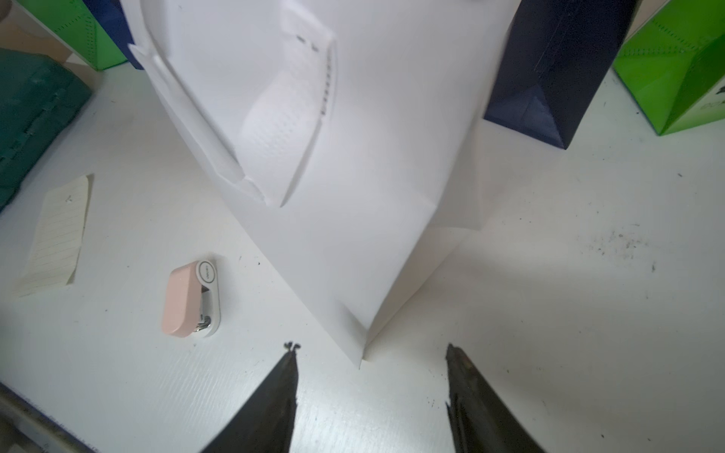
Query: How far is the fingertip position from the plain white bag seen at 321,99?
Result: 3.4 inches
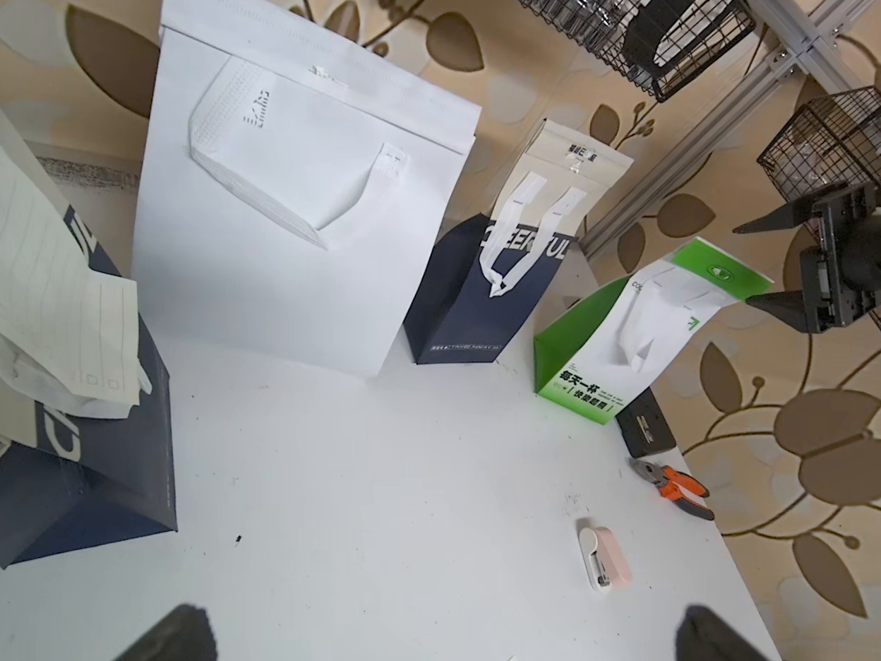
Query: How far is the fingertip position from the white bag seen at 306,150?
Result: 13.8 inches
